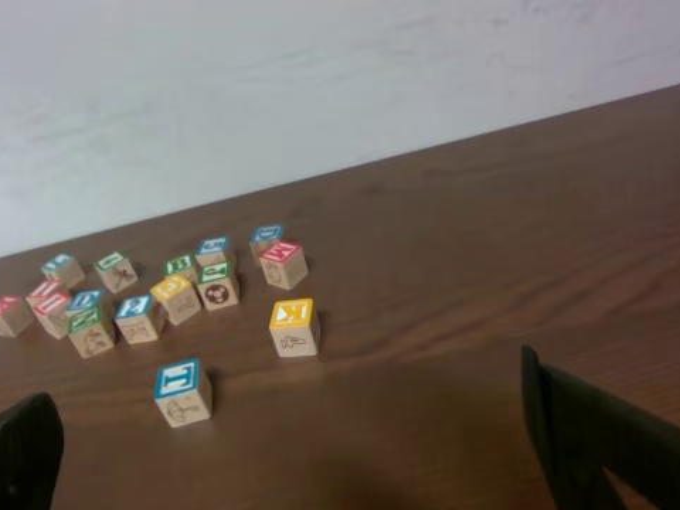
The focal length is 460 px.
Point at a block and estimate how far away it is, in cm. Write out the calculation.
Location: (183, 383)
Edge pixels: (175, 364), (190, 422)
Apparent size = √((190 - 175)² + (422 - 364)²) = 60 px
Physical size ≈ 4.0 cm
Depth = focal length · physical size / apparent size = 460 · 4.0 / 60 = 30.7 cm
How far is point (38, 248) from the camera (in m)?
0.650
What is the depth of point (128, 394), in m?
0.356
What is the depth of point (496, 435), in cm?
25.4
